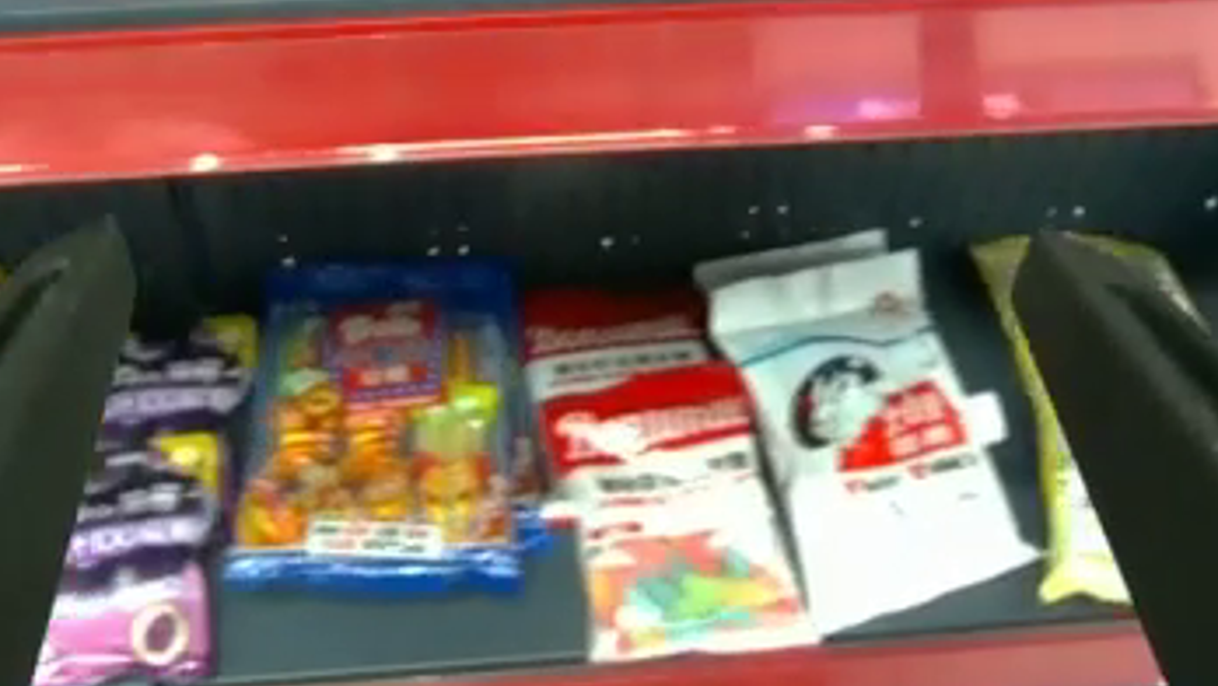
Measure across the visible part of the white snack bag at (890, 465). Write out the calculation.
Real size: about 20.8 cm
Opposite edges: (820, 268), (937, 597)
Size in pixels = sqrt((937 - 820)^2 + (597 - 268)^2) = 349 px
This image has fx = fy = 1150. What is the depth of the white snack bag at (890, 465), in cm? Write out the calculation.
Depth = focal length * real size / size in pixels = 1150 * 20.8 / 349 = 68.5 cm
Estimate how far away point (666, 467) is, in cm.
64.6
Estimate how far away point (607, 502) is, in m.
0.640
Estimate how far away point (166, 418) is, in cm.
70.0
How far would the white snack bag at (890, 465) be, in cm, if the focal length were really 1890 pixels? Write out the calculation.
Depth = focal length * real size / size in pixels = 1890 * 20.8 / 349 = 112.6 cm
